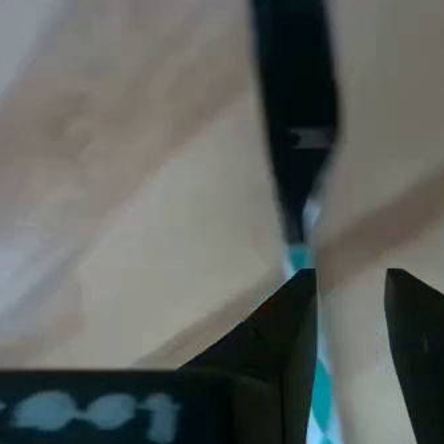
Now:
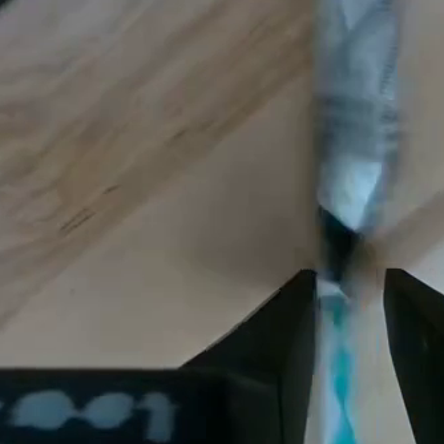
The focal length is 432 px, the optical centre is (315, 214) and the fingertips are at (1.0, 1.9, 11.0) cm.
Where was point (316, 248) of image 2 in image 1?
[280, 230]
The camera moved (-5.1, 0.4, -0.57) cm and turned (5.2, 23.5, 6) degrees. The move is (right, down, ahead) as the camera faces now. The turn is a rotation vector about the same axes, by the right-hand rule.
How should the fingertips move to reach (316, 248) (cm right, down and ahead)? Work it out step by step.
In image 1: (280, 230)
Lens distortion: small
Without the rotation = (280, 230) rotated by (-5.2, -23.5, -6) degrees = (88, 289)
Shift in x = 88 − 316 = -228 px
Pixels from centre = 88 − 315 = -227 px
Depth = (focal length × move right − pixels from centre × move ahead) ÷ shift = (432 × (-5.1) − (-227) × (-0.57)) ÷ (-228) = (-2203.2 − 129.39) ÷ (-228) = -2332.59 ÷ (-228) = 10.2 cm
Right of the camera = (x − centre x) × depth ÷ focal length = (316 − 315) × 10.2 ÷ 432 = 0.0 cm
Down from the camera = (y − centre y) × depth ÷ focal length = (248 − 214) × 10.2 ÷ 432 = 0.8 cm
Offset = (right, down, depth) − fingertips = (0.0, 0.8, 10.2) − (1.0, 1.9, 11.0) = (-1.0, -1.1, -0.8) cm
If I closed now, would that point be between the fingertips? maybe
